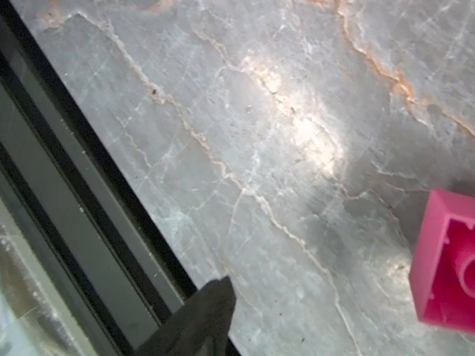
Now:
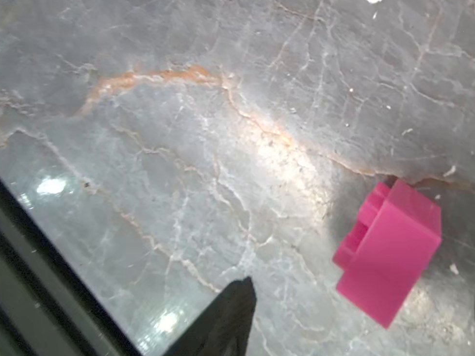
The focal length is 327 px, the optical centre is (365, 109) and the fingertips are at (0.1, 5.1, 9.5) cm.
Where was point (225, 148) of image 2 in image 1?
[328, 83]
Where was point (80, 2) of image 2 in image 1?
out of view
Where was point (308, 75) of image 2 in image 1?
[448, 19]
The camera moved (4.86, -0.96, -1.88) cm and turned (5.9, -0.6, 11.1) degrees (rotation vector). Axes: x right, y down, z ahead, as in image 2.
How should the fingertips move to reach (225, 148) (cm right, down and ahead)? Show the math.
Same point in image 1: (328, 83)
Lens distortion: small
With the camera's turn undone = (328, 83) rotated by (-5.9, 0.6, -11.1) degrees = (330, 124)
Shift in x = 330 - 225 = 105 px
Pixels from centre = 330 - 365 = -35 px
Depth = (focal length · move right - pixels from centre · move ahead) / shift = (327 · 4.86 - (-35) · (-1.88)) / 105 = (1589.22 - 65.8) / 105 = 1523.42 / 105 = 14.5 cm
Right of the camera = (x - centre x) · depth / focal length = (225 - 365) · 14.5 / 327 = -6.2 cm
Down from the camera = (y - centre y) · depth / focal length = (148 - 109) · 14.5 / 327 = 1.7 cm
Offset = (right, down, depth) - fingertips = (-6.2, 1.7, 14.5) - (0.1, 5.1, 9.5) = (-6.3, -3.4, 5.0) cm
Would the fingertips close on that exact spot? no
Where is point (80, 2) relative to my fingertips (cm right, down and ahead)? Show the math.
Same point in image 1: out of view, so can't triangulate
Depth by eye ≈ 15.9 cm
Right of the camera ≈ -13.9 cm
Down from the camera ≈ -4.9 cm
Offset = (right, down, depth) - fingertips = (-13.9, -4.9, 15.9) - (0.1, 5.1, 9.5) = (-14.0, -10.0, 6.4) cm
Would the fingertips close on that exact spot? no
